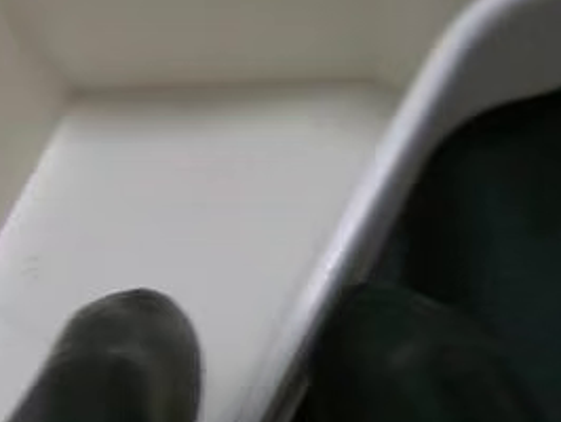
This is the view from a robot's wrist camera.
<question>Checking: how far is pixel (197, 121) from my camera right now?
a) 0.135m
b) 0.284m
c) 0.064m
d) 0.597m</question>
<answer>a) 0.135m</answer>
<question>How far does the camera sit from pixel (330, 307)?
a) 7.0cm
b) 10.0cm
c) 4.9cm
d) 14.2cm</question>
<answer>b) 10.0cm</answer>
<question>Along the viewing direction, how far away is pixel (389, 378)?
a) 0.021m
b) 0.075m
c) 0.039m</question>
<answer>b) 0.075m</answer>
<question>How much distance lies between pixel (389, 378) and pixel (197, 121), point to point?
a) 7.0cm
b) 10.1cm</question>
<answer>a) 7.0cm</answer>
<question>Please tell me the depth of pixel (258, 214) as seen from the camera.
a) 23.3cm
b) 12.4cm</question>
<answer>b) 12.4cm</answer>
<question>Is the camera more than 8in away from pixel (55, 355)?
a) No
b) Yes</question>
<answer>a) No</answer>
